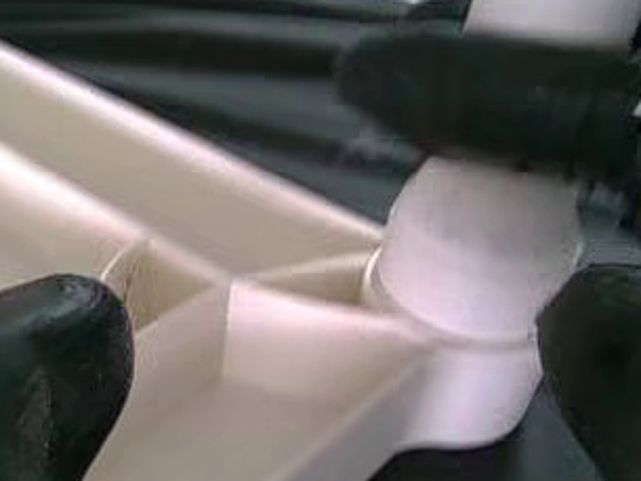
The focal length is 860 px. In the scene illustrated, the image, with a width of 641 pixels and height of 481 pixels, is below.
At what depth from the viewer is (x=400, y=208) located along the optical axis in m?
0.237

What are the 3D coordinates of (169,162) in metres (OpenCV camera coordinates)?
(-0.053, -0.027, 0.297)

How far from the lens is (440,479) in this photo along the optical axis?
9.87 inches

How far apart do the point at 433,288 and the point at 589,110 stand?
6.8cm

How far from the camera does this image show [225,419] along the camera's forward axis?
237mm

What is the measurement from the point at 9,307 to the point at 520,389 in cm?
19.0

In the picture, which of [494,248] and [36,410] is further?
[494,248]

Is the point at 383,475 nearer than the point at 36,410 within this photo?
No

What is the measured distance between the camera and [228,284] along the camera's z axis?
236 mm

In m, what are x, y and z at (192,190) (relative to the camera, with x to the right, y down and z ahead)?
(-0.045, -0.017, 0.292)

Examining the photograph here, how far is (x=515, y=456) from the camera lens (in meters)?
0.262

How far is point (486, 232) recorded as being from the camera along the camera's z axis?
0.715 ft

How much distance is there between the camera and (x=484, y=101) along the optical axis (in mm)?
191

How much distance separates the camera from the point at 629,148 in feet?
0.579

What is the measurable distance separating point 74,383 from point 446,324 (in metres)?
0.157

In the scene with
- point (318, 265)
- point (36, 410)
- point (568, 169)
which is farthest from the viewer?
point (318, 265)

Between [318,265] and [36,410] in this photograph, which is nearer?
[36,410]

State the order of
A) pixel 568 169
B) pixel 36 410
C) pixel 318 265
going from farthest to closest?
pixel 318 265 → pixel 568 169 → pixel 36 410

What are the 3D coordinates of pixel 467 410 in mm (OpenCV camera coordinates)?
(42, 49, 243)

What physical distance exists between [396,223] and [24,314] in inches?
6.49

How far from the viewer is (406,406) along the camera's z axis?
0.771ft

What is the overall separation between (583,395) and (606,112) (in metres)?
0.100

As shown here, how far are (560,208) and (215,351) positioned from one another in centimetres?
10.2
